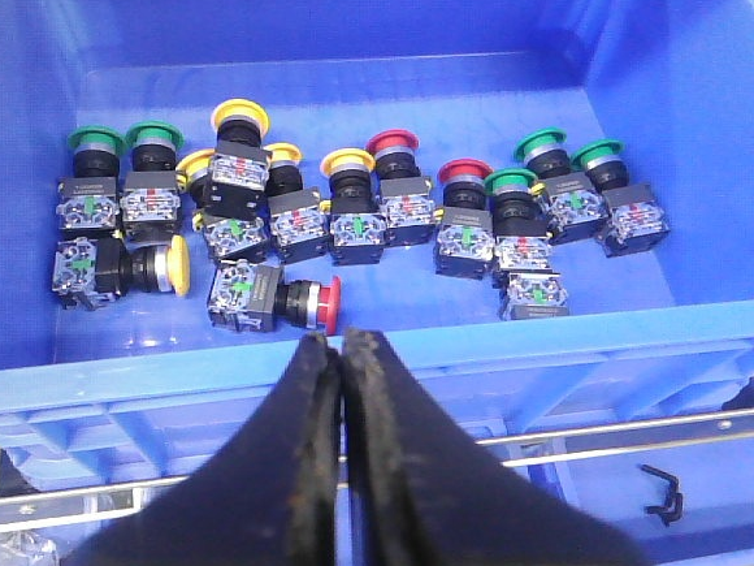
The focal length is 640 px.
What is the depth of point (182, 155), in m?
0.46
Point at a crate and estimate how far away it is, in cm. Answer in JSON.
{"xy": [469, 47], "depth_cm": 52.8}
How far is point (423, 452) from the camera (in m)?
0.07
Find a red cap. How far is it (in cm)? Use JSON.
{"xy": [460, 167], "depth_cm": 43.9}
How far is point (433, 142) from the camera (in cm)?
48.6
